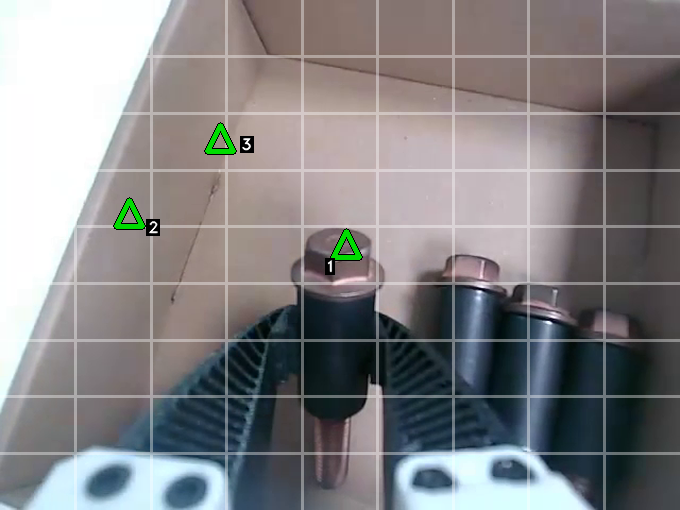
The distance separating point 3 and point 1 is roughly 8 cm.
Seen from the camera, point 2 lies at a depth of 13 cm.
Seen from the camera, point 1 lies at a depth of 11 cm.
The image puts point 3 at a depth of 17 cm.
